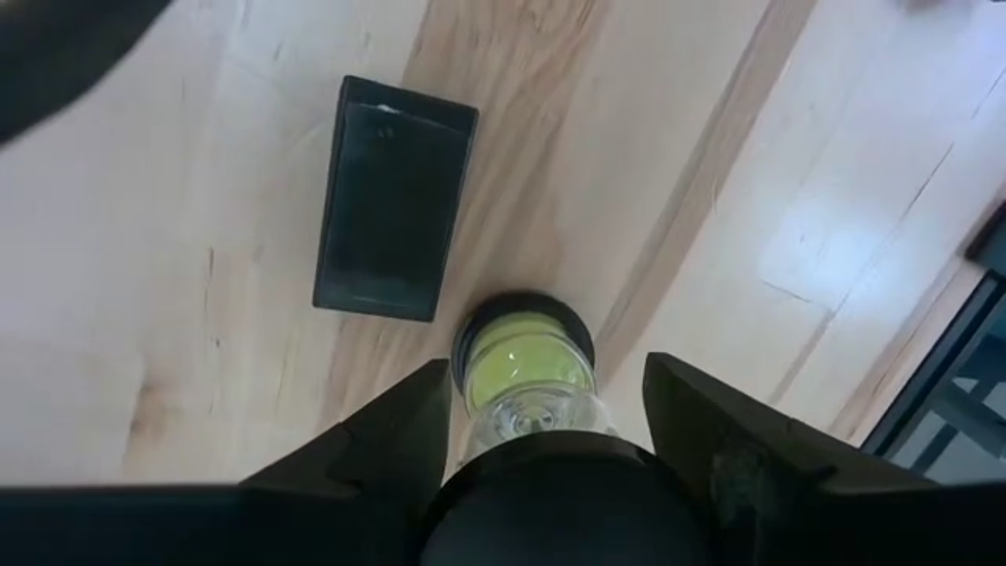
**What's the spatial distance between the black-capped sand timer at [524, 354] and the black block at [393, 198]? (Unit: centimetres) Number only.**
5.3

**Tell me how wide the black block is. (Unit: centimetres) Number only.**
3.4

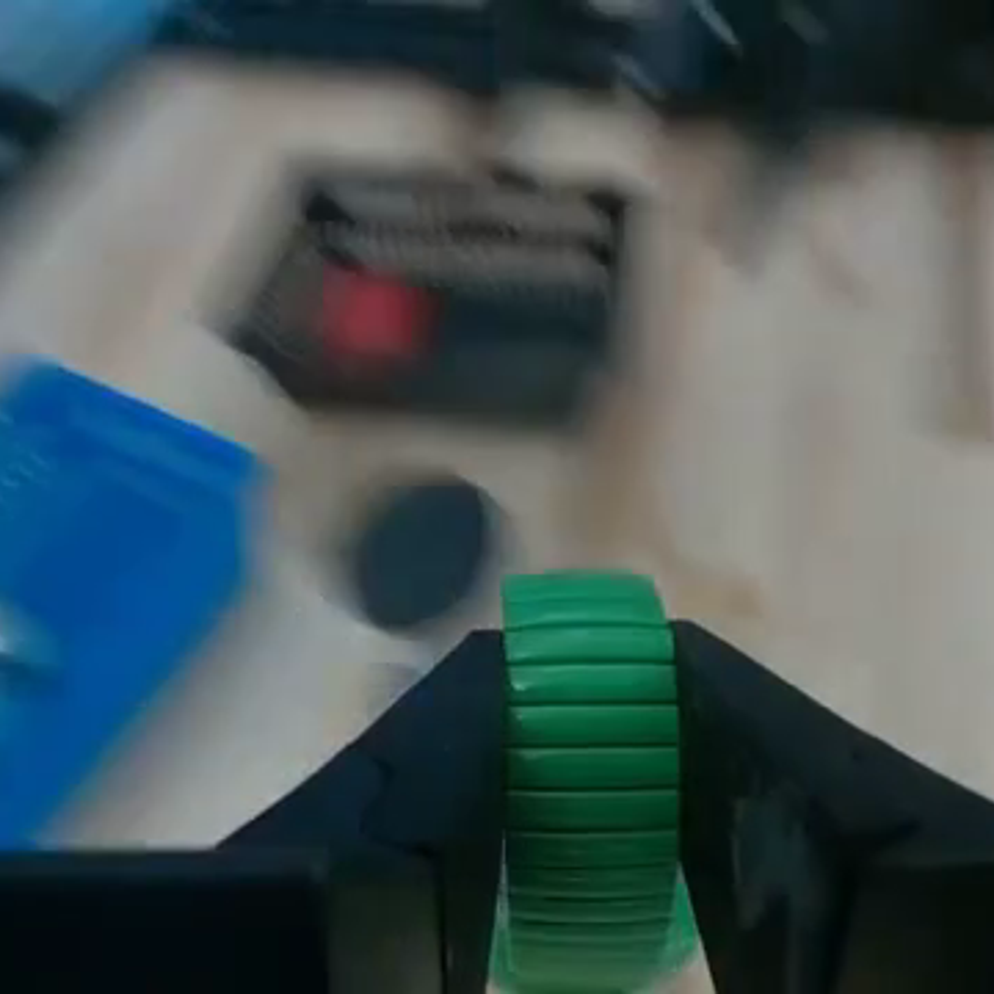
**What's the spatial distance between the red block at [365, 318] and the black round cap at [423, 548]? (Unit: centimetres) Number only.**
19.7

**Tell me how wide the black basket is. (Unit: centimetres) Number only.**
15.2

